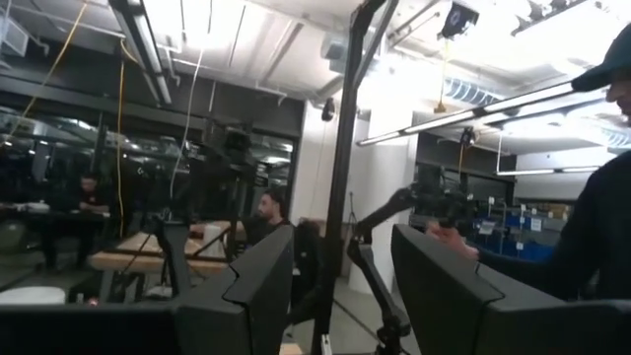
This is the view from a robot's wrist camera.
What's the depth of point (204,119) in this frame?
(A) 4.9 metres
(B) 2.2 metres
=> (A) 4.9 metres
Quick one: depth of point (78,231)?
(A) 2.6 metres
(B) 5.6 metres
(C) 3.8 metres
=> (C) 3.8 metres
Does the camera see point (210,76) from a shorter distance than point (551,111)?
(A) Yes
(B) No
=> (B) No
